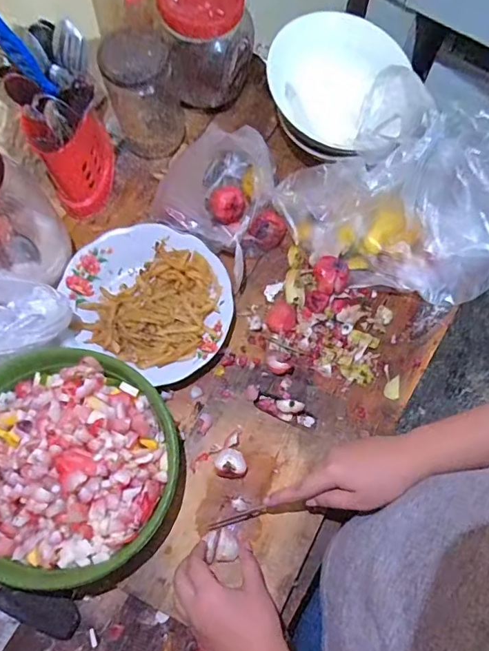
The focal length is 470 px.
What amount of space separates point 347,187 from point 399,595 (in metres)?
0.44

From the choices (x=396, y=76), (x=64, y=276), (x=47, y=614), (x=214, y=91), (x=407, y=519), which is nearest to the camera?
(x=407, y=519)

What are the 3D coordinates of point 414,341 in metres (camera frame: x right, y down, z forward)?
(0.217, 0.024, 0.598)

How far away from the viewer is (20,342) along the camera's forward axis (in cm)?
50.8

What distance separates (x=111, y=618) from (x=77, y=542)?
0.11m

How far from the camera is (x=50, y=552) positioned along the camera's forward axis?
44.9 cm

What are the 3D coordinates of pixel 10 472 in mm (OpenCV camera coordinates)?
(-244, 155, 473)

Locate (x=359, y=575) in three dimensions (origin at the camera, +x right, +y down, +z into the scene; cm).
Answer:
(9.7, 21.0, 36.4)

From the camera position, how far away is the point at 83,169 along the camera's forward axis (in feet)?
2.07

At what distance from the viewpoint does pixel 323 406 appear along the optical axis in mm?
552

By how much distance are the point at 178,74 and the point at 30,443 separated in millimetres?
511

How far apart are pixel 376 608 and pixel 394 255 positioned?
16.21 inches

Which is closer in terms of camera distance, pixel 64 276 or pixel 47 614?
pixel 47 614

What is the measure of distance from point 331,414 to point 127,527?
0.26 metres

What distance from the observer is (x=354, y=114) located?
685 mm

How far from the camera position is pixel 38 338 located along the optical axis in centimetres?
51.5

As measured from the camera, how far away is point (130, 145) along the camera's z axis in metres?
0.72

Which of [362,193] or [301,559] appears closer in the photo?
[301,559]

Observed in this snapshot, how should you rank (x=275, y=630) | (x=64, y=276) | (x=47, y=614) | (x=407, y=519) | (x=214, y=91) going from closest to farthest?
(x=407, y=519), (x=275, y=630), (x=47, y=614), (x=64, y=276), (x=214, y=91)

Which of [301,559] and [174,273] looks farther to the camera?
[174,273]

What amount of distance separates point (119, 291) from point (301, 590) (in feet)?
1.40

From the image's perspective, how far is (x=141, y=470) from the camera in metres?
0.47

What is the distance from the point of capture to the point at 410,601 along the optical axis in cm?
29.8
